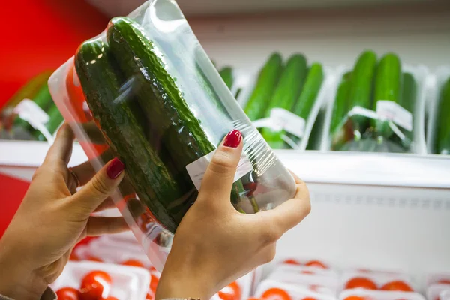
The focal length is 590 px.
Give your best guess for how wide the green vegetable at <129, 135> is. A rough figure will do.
About 34 millimeters.

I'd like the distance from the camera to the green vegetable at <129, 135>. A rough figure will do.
About 488 millimeters.

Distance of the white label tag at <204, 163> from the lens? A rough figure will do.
About 468 millimeters.

